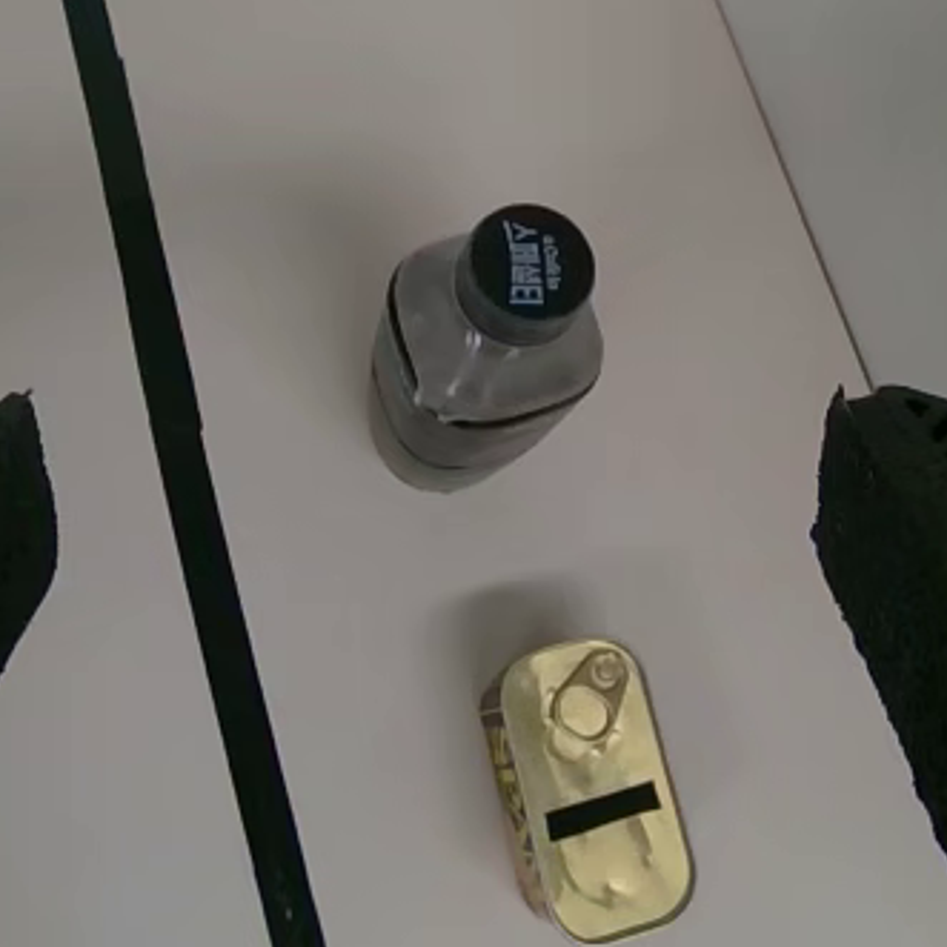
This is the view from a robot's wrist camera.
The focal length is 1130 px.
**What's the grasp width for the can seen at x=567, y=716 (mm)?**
60 mm

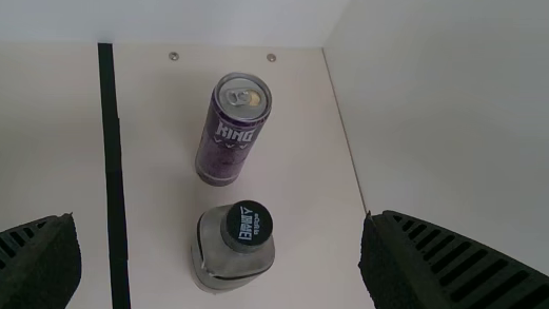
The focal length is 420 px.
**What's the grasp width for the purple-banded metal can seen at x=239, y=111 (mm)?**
53 mm

